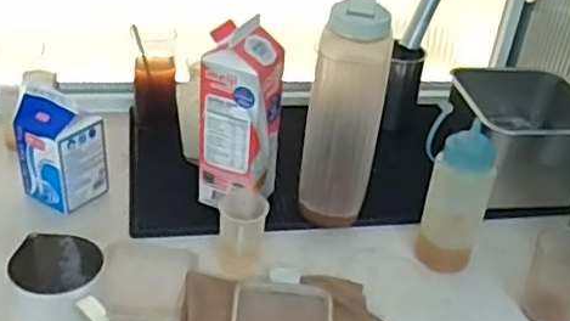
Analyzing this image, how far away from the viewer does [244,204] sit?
2.614 feet

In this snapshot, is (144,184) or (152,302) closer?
(152,302)

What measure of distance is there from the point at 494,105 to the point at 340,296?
16.97 inches

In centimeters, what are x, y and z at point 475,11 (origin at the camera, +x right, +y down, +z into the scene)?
(38.3, -29.9, 138.5)

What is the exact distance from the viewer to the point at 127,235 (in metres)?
0.80

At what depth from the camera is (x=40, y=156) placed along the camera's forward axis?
80.7cm

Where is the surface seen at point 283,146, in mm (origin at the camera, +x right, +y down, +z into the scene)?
(-1, -17, 853)

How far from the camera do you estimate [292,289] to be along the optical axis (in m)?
0.74

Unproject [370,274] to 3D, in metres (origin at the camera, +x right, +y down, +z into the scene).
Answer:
(0.097, 0.130, 0.785)

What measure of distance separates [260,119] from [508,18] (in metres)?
0.51

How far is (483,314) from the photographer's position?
745mm

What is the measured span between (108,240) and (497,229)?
472mm

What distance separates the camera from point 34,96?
31.18 inches

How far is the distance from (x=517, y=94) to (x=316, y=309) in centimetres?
47.3

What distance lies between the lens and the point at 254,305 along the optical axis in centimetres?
71.2

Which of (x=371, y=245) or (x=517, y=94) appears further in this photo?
(x=517, y=94)

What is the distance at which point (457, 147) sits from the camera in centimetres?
73.6

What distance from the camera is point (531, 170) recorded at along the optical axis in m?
0.96

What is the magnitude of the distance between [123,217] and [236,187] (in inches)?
5.61

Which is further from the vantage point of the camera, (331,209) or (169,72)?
(169,72)

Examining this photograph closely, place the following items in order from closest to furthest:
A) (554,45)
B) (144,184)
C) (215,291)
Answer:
1. (215,291)
2. (144,184)
3. (554,45)

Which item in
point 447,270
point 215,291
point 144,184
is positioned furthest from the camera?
point 144,184

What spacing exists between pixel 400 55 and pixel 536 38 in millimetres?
207
